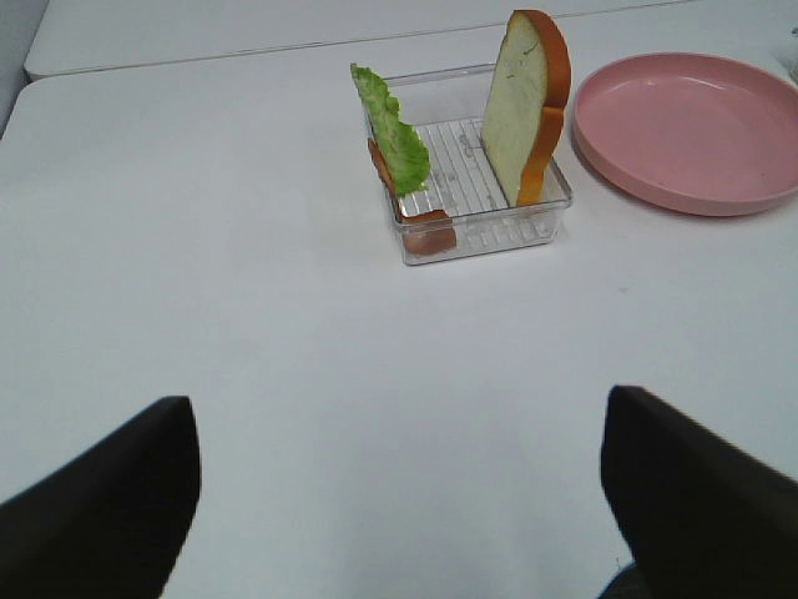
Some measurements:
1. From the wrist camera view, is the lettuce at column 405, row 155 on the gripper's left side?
No.
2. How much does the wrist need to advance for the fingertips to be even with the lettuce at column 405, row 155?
364 mm.
